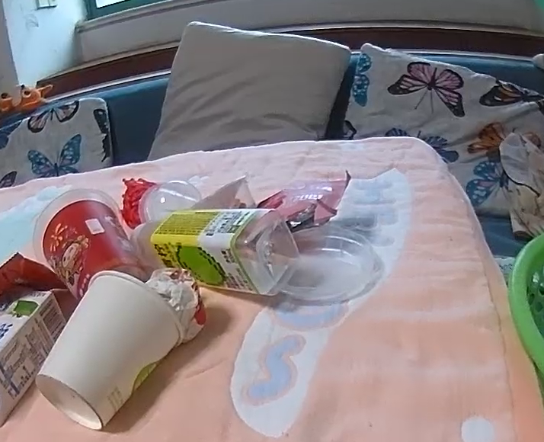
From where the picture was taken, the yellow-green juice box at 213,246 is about 12.9 inches away.
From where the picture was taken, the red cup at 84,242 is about 13.9 inches away.
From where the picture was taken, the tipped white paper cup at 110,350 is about 10.1 inches away.
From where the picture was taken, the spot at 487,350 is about 10.8 inches away.
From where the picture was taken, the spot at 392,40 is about 60.8 inches away.
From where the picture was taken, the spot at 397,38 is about 60.7 inches away.
